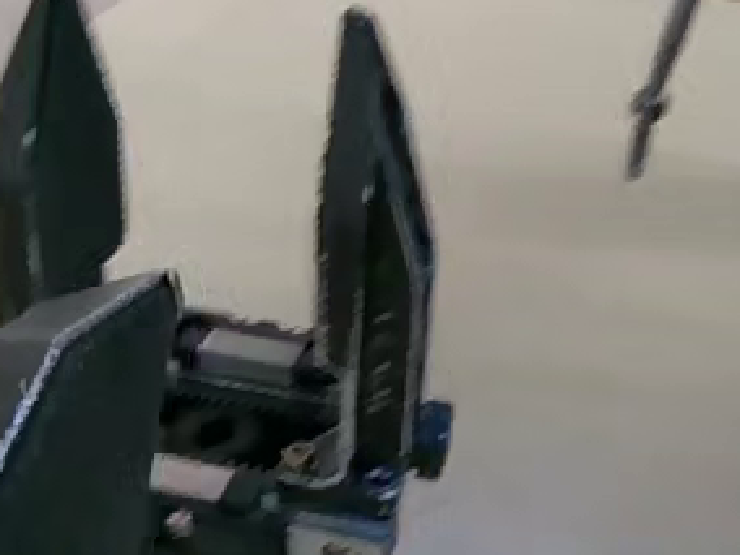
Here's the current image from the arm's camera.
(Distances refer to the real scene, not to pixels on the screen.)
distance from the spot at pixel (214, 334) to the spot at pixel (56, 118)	2 inches.
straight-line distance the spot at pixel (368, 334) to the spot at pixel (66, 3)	3 inches.
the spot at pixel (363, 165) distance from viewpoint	6 inches.
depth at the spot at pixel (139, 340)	4 inches.
